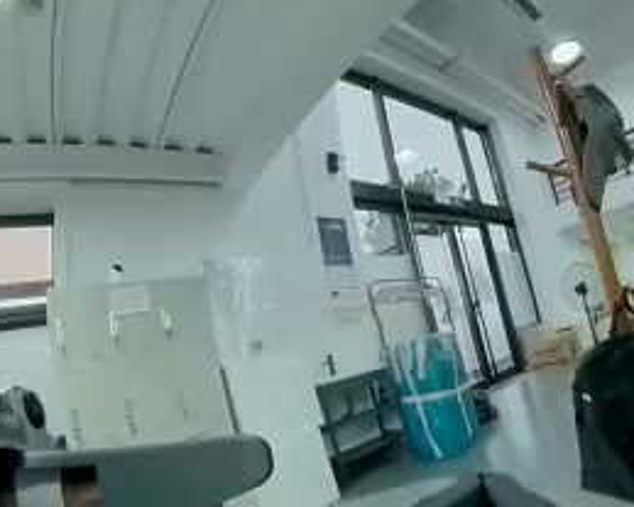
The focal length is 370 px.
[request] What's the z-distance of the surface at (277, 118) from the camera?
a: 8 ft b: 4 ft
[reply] a
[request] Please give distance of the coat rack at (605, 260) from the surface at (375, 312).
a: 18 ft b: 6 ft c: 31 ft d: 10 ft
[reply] d
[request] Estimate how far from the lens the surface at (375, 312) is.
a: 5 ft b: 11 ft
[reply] b
